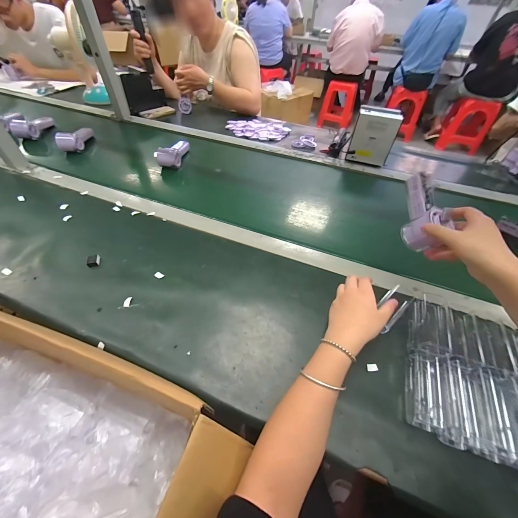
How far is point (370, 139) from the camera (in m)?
0.730
